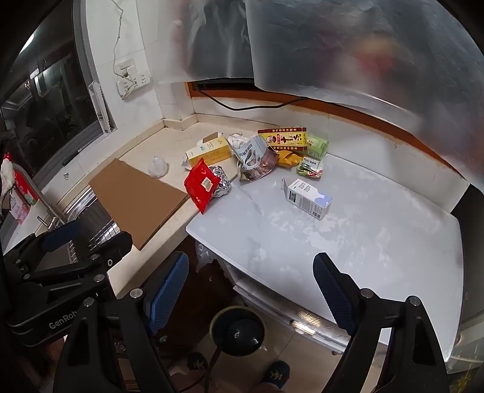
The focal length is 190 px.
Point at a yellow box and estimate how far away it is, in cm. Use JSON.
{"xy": [215, 150], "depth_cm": 51.6}
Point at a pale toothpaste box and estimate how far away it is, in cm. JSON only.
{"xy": [301, 194], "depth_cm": 38.6}
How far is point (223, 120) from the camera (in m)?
0.704
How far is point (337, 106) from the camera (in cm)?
40.5
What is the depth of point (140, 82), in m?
0.680
